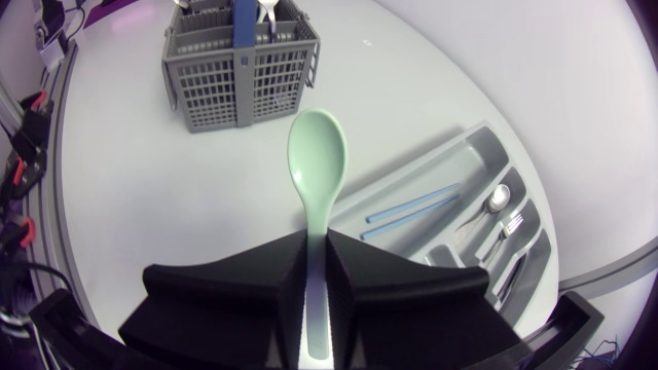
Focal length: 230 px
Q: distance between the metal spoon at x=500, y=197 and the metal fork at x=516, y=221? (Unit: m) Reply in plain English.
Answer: 0.060 m or so.
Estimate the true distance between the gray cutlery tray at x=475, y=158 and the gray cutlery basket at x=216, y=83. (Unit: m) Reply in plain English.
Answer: Around 0.418 m.
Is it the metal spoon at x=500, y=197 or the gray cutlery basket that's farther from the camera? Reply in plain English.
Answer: The farther one is the metal spoon.
